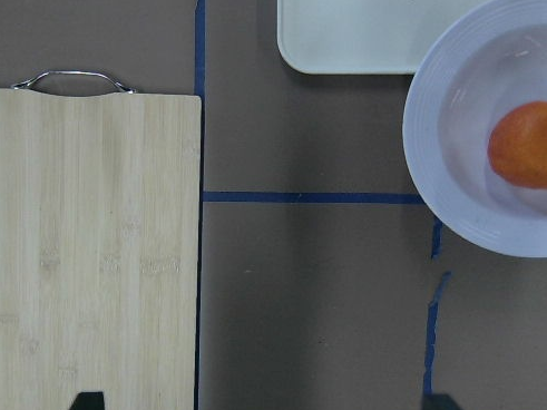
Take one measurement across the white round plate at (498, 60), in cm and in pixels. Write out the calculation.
Actual size ≈ 20.3 cm
Edges: (485, 3), (485, 247)
Size in pixels = 247 − 3 = 244 px
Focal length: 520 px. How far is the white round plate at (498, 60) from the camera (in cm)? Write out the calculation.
Depth = focal length × actual size ÷ size in pixels = 520 × 20.3 ÷ 244 = 43.3 cm
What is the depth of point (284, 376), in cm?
52.6
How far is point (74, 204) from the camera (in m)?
0.494
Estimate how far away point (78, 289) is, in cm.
50.1
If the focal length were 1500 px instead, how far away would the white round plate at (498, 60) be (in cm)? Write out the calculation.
Depth = focal length × actual size ÷ size in pixels = 1500 × 20.3 ÷ 244 = 124.8 cm
